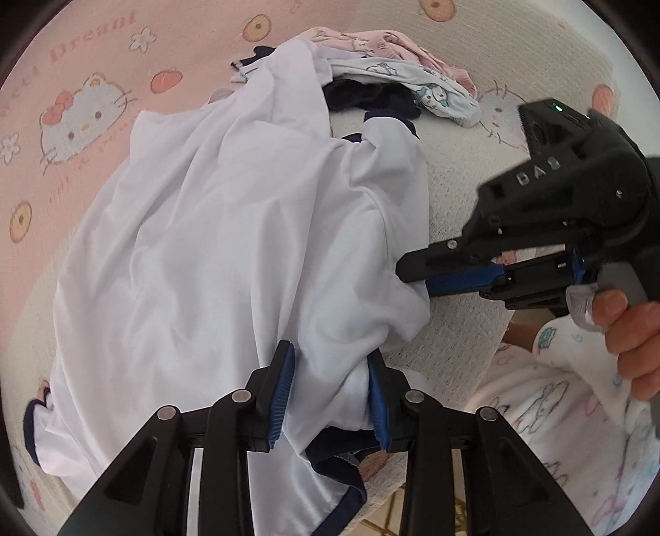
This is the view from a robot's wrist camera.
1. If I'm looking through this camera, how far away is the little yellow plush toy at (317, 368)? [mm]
No little yellow plush toy in view
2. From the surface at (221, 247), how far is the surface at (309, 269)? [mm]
Roughly 57 millimeters
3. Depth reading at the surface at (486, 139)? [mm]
Roughly 237 millimeters
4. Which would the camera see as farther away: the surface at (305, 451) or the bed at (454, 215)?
The bed at (454, 215)
